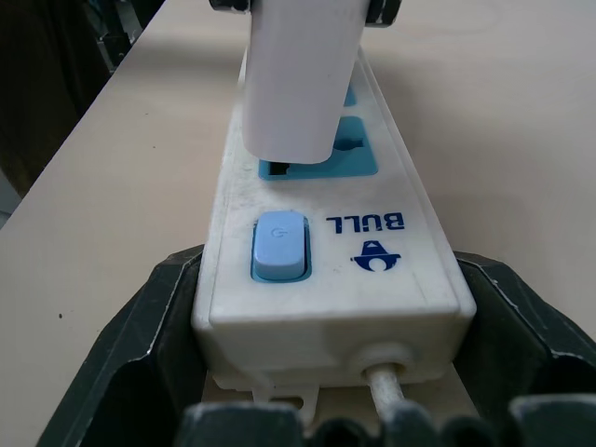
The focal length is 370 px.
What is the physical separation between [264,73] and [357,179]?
34mm

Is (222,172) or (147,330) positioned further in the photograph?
(222,172)

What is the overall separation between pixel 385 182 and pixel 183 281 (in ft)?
0.177

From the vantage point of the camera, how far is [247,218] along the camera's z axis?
0.284 ft

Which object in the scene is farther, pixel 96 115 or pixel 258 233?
pixel 96 115

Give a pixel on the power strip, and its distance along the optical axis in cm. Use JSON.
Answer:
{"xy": [331, 243], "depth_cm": 7.9}

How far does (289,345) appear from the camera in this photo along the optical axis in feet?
0.236

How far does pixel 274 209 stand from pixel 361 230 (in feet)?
0.070

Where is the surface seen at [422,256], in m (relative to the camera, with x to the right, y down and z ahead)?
(0.026, 0.007, 0.075)

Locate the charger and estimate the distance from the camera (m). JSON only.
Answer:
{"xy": [298, 74], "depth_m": 0.079}

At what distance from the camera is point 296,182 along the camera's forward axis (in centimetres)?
9.5

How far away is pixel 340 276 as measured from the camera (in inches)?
2.89

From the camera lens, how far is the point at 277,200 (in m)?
0.090

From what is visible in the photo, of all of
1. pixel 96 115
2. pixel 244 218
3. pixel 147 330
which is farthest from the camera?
pixel 96 115

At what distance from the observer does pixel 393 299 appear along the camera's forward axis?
6.9cm

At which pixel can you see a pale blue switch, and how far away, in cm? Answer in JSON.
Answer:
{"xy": [278, 247], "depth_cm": 7.5}

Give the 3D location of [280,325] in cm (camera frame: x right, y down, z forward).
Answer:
(-0.2, 1.9, 6.8)

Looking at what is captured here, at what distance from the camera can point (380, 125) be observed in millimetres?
116

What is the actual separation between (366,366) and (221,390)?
0.134 ft

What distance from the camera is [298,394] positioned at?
3.37 inches
